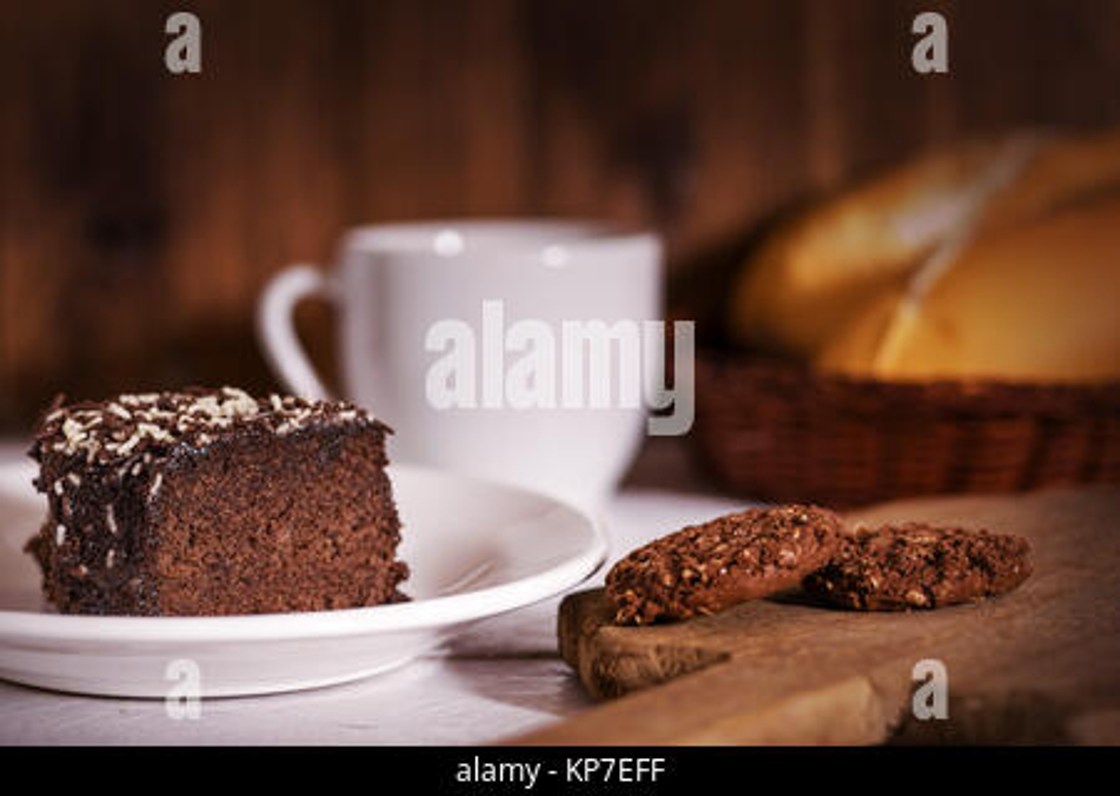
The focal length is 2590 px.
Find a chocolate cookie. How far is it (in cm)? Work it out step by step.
Position in the image: (723, 563)
Endpoints: (611, 598), (842, 526)
Apparent span = √((842 - 611)² + (598 - 526)²) = 242 px
Actual span ≈ 4.8 cm
Distance = focal length · actual span / apparent span = 2590 · 4.8 / 242 = 51.4 cm
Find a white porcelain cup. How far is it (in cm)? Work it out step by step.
Position in the image: (504, 327)
Endpoints: (260, 302), (643, 401)
Apparent span = √((643 - 260)² + (401 - 302)²) = 396 px
Actual span ≈ 10.5 cm
Distance = focal length · actual span / apparent span = 2590 · 10.5 / 396 = 68.7 cm
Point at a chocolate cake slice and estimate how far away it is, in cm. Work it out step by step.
Position in the image: (212, 508)
Endpoints: (38, 488), (396, 518)
Apparent span = √((396 - 38)² + (518 - 488)²) = 359 px
Actual span ≈ 7.6 cm
Distance = focal length · actual span / apparent span = 2590 · 7.6 / 359 = 54.8 cm
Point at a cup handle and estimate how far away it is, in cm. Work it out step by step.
Position in the image: (284, 329)
Endpoints: (289, 267), (294, 394)
Apparent span = √((294 - 289)² + (394 - 267)²) = 127 px
Actual span ≈ 3.5 cm
Distance = focal length · actual span / apparent span = 2590 · 3.5 / 127 = 71.4 cm
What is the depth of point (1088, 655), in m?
0.487
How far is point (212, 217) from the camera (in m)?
0.816
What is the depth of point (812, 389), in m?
0.673
